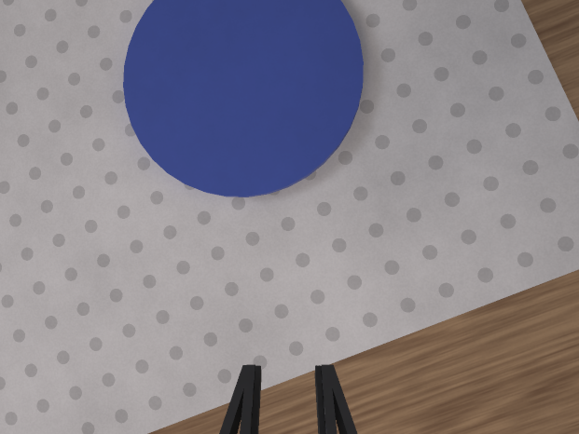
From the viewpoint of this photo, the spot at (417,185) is 183 mm away.
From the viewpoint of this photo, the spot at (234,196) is 188 mm away.
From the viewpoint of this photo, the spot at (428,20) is 186 mm away.
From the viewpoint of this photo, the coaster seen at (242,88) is 190 mm away.
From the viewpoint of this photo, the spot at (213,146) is 190 mm away.
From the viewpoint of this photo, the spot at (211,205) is 193 mm away.
